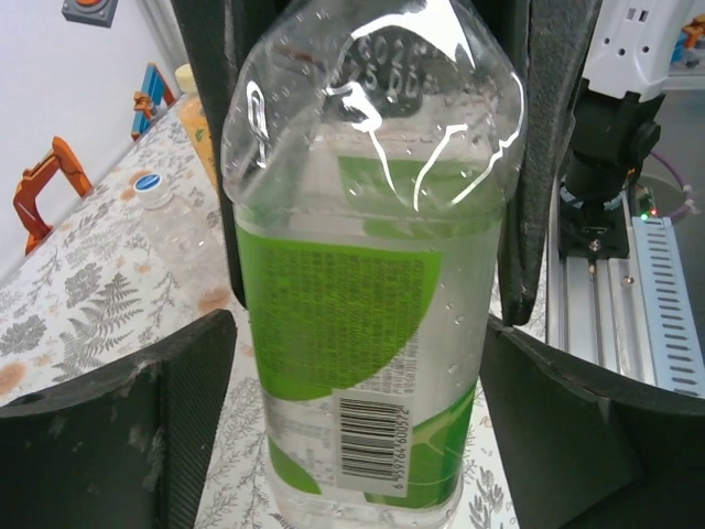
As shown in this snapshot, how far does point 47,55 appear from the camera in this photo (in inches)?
26.27

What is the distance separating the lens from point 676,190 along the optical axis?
51.8cm

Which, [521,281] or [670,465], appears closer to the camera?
[670,465]

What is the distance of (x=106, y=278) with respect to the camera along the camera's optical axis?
576 mm

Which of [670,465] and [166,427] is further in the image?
[166,427]

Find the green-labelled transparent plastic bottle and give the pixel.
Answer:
(353, 287)

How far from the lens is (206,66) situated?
3.76 inches

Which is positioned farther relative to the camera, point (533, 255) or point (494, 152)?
point (533, 255)

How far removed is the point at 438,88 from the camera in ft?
0.249

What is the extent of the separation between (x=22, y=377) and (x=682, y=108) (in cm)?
93.7

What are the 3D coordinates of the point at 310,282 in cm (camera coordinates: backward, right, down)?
(-8.3, -0.7, 0.3)

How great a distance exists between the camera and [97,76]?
29.59 inches

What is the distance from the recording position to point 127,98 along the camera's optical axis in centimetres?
81.6

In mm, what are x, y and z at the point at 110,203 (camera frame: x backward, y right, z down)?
(-686, -381, -99)

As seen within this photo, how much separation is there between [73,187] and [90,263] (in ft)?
0.716

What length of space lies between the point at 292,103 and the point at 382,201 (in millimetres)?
25

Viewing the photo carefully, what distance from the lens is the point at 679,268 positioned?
0.448 m

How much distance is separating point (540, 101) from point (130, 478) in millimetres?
115
